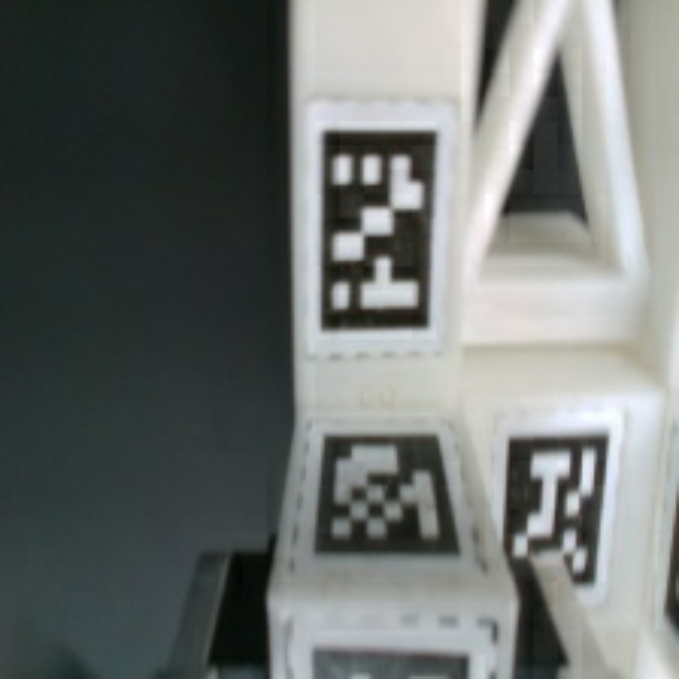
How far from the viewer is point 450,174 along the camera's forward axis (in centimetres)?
10.2

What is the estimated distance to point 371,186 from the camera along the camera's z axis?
101mm

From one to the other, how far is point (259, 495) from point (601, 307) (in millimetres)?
134

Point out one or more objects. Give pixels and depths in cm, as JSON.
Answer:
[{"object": "tagged leg bar", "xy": [380, 244], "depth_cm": 10.3}]

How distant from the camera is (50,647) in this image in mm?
210

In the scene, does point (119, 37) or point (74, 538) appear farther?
point (74, 538)

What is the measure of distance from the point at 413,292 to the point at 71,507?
0.17 meters

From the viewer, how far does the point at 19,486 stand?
19.6 centimetres

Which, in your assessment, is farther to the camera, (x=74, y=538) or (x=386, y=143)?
(x=74, y=538)

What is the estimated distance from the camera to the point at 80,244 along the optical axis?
18.0 centimetres

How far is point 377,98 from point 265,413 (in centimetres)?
11.3

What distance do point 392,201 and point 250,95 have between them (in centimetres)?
9.0

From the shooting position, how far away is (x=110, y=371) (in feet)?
0.62

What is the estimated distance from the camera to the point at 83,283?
0.18 metres

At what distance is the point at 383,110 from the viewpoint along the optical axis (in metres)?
0.10

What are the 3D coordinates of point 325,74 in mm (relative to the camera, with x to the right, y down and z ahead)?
(-4, -30, 98)

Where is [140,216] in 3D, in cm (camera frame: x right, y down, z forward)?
(-7.6, -2.5, 17.9)

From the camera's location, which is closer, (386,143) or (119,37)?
(386,143)
